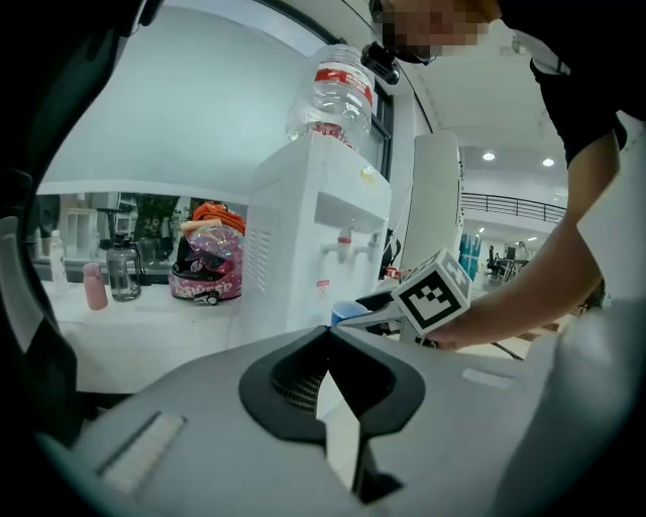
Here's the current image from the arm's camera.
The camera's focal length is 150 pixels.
distance from camera to the colourful helmet? -> approximately 39.4 centimetres
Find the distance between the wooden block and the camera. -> no wooden block in this image
Depth reading at the cup seen at column 349, row 311? -> approximately 29.6 centimetres
